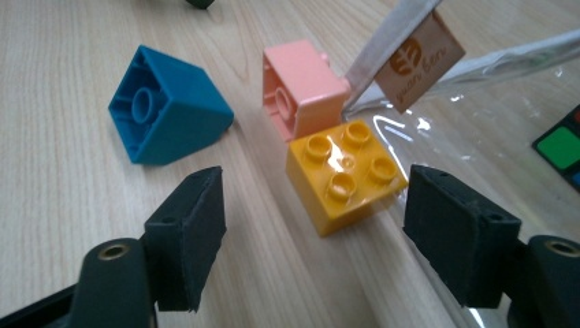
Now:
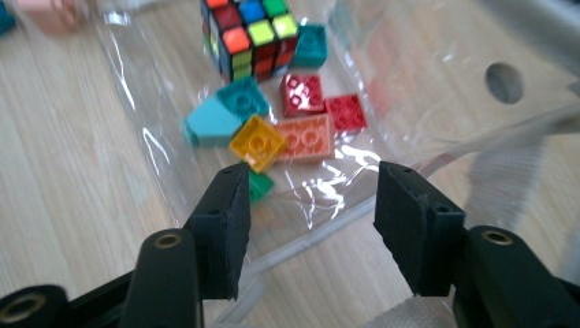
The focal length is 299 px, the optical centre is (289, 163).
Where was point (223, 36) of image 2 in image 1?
out of view
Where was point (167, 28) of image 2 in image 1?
[460, 125]
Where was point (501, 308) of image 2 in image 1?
on the gripper
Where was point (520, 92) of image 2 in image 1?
out of view
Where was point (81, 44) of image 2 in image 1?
hidden
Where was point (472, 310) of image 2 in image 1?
on the gripper
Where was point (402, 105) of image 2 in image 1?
out of view
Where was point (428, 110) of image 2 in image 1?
out of view
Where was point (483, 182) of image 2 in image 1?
out of view
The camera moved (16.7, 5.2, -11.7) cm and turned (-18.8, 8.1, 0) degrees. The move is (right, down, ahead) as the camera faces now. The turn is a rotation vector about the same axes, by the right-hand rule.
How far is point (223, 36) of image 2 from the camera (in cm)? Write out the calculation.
In image 1: out of view, so can't triangulate
Estimated depth ≈ 20.1 cm
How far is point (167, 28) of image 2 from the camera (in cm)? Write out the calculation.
In image 1: (460, 125)
Lens distortion: small
Corrected for the turn = (460, 125) rotated by (18.8, -8.1, 0) degrees = (421, 24)
Disparity in x = 421 − 167 = 254 px
Pixels from centre = 421 − 289 = 132 px
Depth = (focal length × move right − pixels from centre × move ahead) ÷ disparity = (299 × 16.7 − 132 × (-11.7)) ÷ 254 = (4993.3 − (-1544.4)) ÷ 254 = 6537.7 ÷ 254 = 25.7 cm
